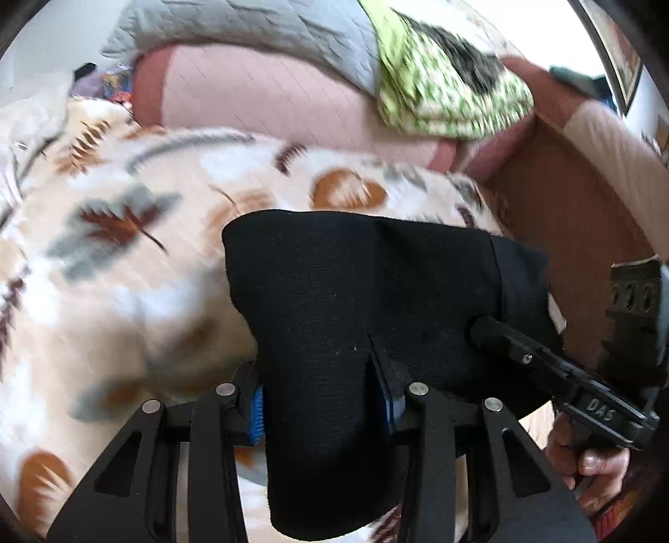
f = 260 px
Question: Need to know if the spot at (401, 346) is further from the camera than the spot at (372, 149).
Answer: No

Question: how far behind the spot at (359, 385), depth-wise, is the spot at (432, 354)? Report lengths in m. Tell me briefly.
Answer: 0.03 metres, approximately.

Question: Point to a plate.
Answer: This image doesn't seem to have a plate in it.

